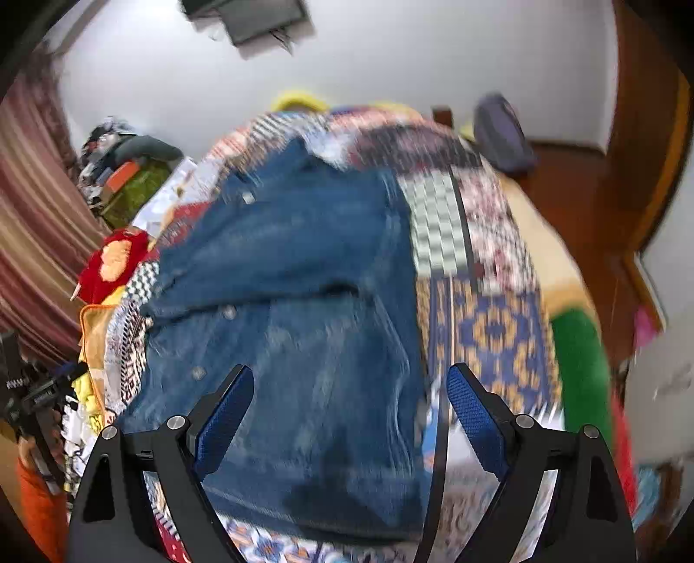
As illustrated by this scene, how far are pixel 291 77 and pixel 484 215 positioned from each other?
1429mm

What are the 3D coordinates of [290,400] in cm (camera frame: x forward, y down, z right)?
(22.2, 9.8, -5.4)

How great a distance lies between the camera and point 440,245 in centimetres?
30.1

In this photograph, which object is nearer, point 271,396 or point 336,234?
point 271,396

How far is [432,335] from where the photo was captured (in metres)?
0.245

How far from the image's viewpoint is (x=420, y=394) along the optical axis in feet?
0.673

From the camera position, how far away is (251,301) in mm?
327

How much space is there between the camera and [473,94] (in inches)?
42.93

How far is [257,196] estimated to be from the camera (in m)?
0.407

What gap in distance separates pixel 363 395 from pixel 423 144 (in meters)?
0.456

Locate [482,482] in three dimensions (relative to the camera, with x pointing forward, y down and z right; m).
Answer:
(0.141, 0.140, 0.098)

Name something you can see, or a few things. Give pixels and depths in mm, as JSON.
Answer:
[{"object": "denim", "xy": [304, 303], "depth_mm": 304}]

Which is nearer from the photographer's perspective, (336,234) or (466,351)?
(466,351)

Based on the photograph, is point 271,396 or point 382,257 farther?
point 382,257

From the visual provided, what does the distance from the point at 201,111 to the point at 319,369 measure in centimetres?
177.0

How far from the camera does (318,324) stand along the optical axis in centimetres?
28.2

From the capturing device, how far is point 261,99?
118.7 centimetres

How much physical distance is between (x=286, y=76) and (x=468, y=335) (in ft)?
5.131
